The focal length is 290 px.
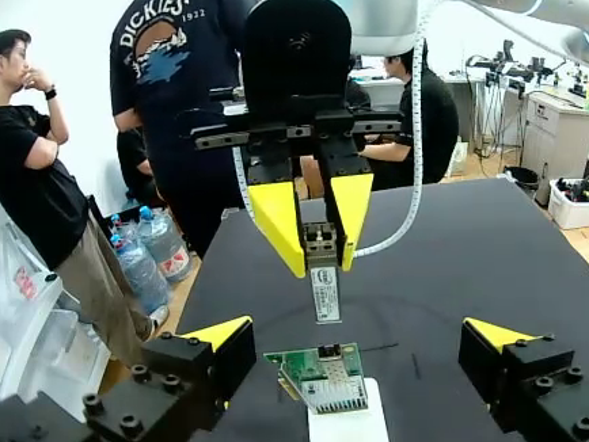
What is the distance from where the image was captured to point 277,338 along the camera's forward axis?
1.195 feet

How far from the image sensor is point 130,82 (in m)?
0.578

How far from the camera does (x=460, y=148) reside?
1.926 meters

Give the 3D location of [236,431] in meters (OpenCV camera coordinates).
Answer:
(-0.081, 0.240, 0.261)

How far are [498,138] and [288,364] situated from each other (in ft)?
8.614

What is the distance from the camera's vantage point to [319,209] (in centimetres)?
59.6

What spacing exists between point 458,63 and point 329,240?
9.518 feet

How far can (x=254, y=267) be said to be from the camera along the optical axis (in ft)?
1.622

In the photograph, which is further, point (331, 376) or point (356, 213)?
point (331, 376)

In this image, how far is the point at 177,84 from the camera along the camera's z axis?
58.0 cm

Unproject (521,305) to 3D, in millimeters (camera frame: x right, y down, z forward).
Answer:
(301, 121, 284)

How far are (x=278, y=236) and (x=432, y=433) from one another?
26.9cm

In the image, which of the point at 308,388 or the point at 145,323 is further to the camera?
the point at 145,323

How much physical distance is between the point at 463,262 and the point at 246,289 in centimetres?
34.9

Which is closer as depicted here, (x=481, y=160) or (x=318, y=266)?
(x=318, y=266)

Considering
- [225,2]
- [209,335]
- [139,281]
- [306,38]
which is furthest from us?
[139,281]

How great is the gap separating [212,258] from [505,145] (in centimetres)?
258.4

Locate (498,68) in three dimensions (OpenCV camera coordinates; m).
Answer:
(1.415, -1.140, 1.457)

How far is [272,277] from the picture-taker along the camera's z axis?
46.4cm

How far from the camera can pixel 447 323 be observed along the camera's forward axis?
1.017ft

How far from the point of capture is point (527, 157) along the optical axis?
1.489 m

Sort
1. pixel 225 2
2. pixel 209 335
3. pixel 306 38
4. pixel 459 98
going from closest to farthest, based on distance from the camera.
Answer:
pixel 209 335 → pixel 306 38 → pixel 225 2 → pixel 459 98
